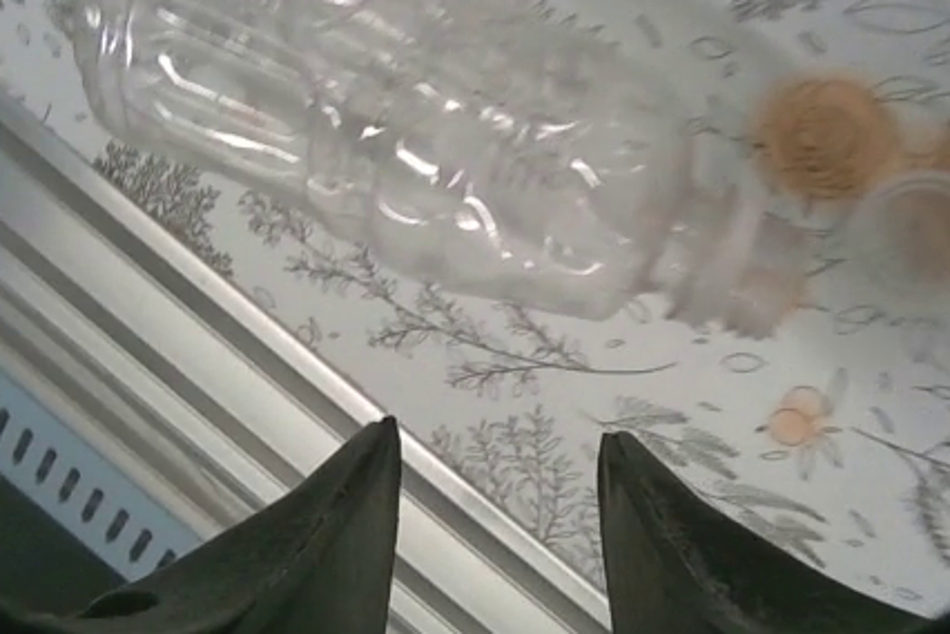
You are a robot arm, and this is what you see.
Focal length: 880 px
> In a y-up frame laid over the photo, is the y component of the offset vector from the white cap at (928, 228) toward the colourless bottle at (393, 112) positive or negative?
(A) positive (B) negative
(A) positive
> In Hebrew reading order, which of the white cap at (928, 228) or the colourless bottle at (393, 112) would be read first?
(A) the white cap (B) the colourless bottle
(A) the white cap
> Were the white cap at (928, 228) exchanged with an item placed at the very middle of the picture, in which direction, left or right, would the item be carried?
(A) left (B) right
(B) right
